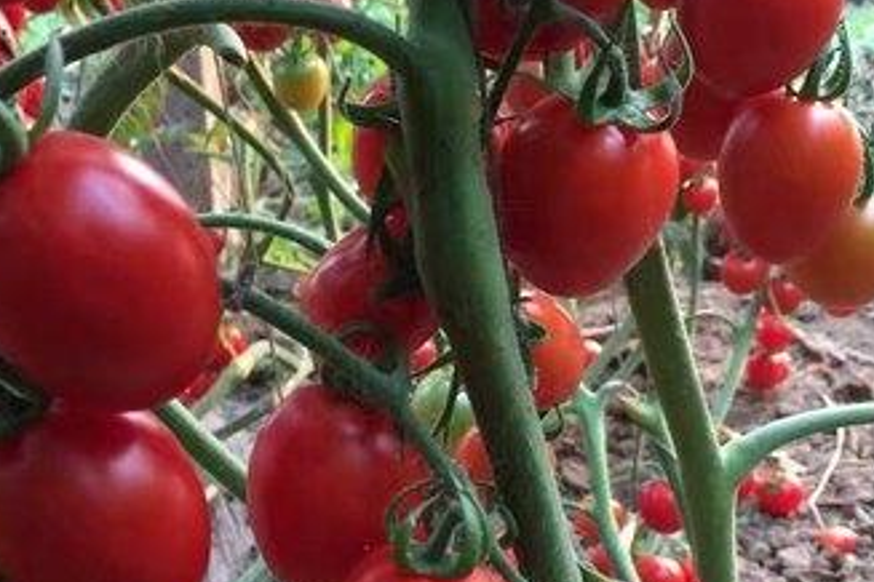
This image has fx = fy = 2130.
Which is closest to the camera between the thick green stem at column 698, row 495 and the red cherry tomato at column 84, row 278?
Answer: the red cherry tomato
How far apart are the thick green stem at column 698, row 495 and the red cherry tomato at column 84, row 278 in real space, point to point? Roughly is fine.
Answer: 7 in
Out of the surface at column 722, row 62 and the surface at column 86, row 252, which one is the farther away?
Answer: the surface at column 722, row 62
I'd like the distance from the camera to the surface at column 549, row 140. Roughly is fine.
Answer: 12 in
How far does the camera sit from the surface at column 364, row 524? Roughly is fine.
Answer: 12 in
